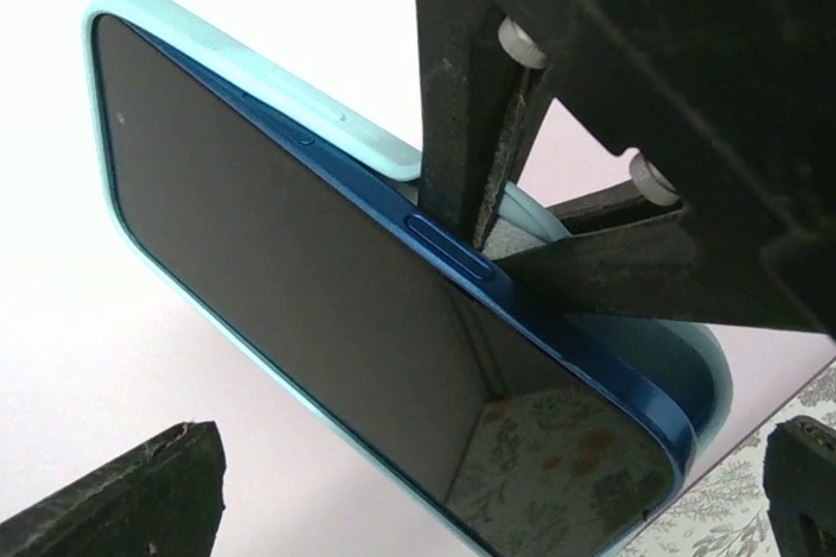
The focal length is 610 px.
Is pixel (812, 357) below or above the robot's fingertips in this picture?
above

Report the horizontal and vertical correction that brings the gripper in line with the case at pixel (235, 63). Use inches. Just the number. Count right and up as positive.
(-1.9, +2.1)

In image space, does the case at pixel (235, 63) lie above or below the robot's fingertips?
above

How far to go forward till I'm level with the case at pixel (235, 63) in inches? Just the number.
1.7

